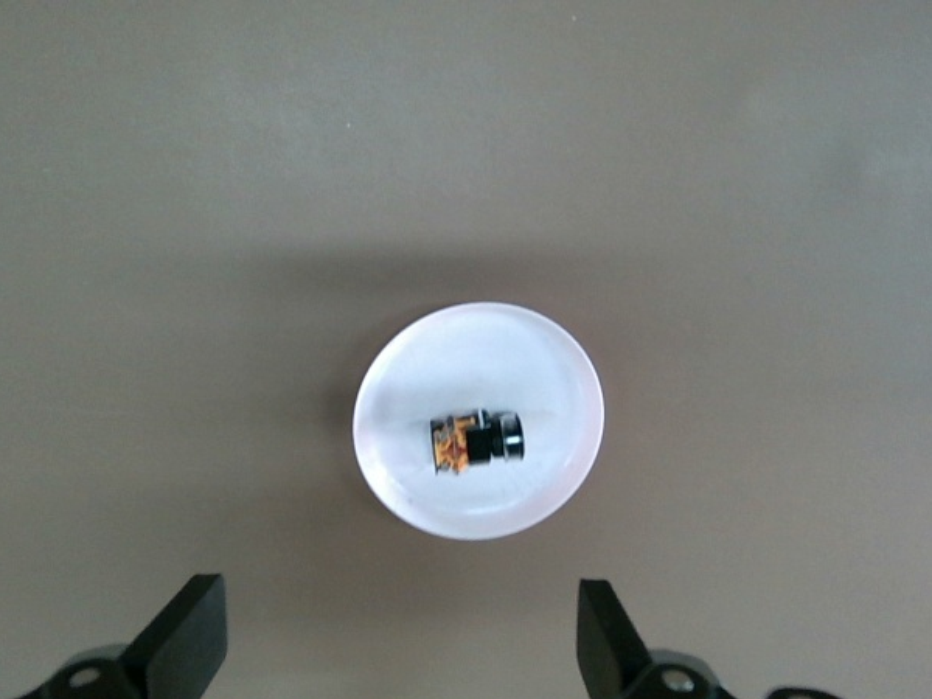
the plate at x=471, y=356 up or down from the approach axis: Up.
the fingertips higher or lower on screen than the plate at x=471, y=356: Lower.
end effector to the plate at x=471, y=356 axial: 28.7 centimetres.
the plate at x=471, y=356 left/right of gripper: Right.
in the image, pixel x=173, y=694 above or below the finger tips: Below.
